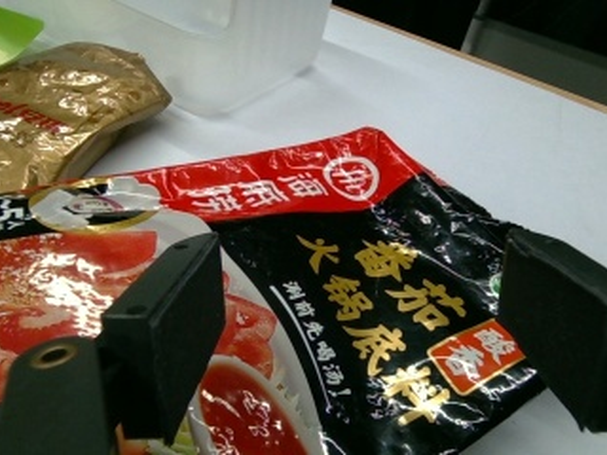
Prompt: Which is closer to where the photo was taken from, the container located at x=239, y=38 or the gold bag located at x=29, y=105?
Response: the gold bag

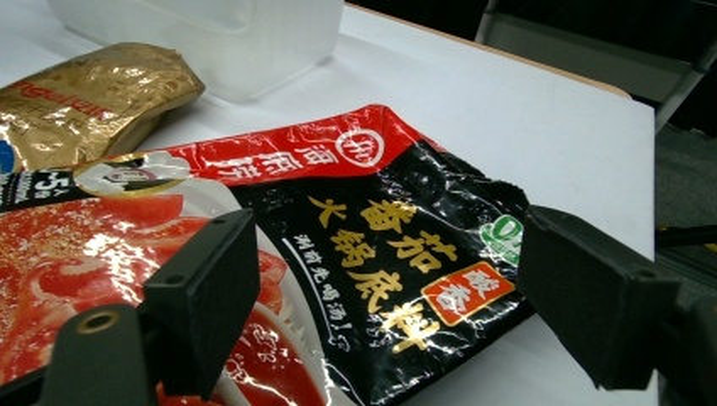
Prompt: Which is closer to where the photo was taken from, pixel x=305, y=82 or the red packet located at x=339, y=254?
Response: the red packet located at x=339, y=254

